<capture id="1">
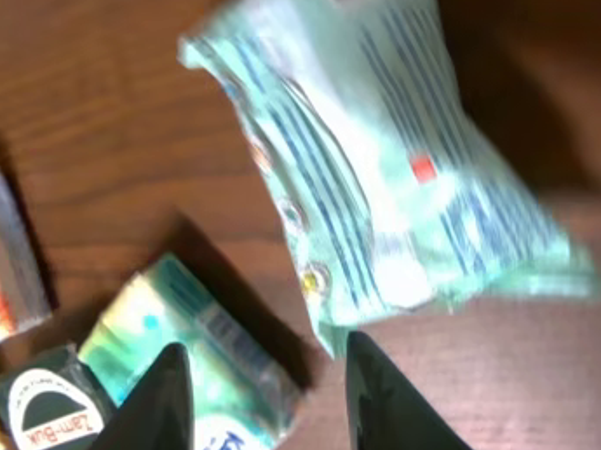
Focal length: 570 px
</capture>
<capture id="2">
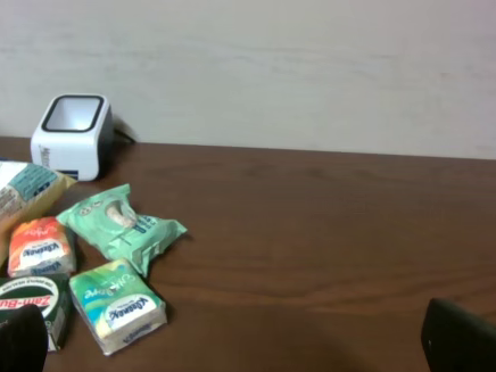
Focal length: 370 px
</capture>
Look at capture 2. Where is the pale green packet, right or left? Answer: left
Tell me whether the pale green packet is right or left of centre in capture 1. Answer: right
